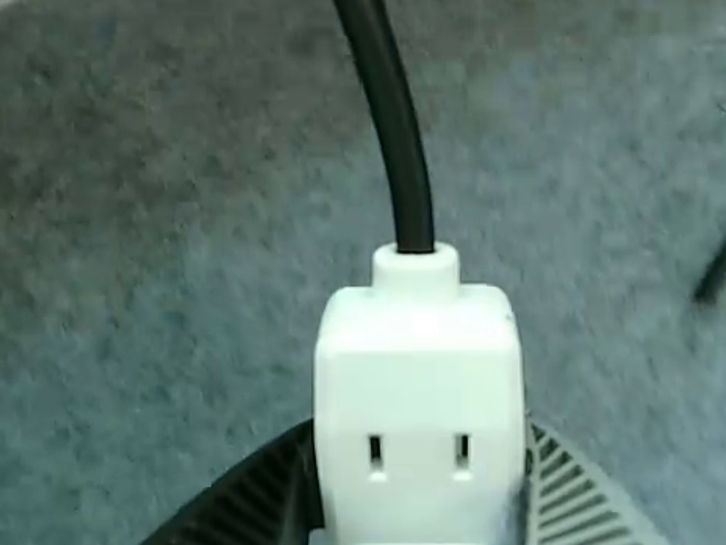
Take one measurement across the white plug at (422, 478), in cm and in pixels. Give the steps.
True span ≈ 3.3 cm
Edge pixels: (319, 478), (520, 478)
Span in the image = 520 - 319 = 201 px
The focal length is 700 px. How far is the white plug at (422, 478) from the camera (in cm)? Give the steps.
Depth = focal length · true span / span in the image = 700 · 3.3 / 201 = 11.5 cm
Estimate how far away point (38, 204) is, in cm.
22.7
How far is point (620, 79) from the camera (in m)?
0.214
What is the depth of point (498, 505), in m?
0.114
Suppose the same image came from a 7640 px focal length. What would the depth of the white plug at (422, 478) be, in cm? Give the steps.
Depth = focal length · true span / span in the image = 7640 · 3.3 / 201 = 125.4 cm
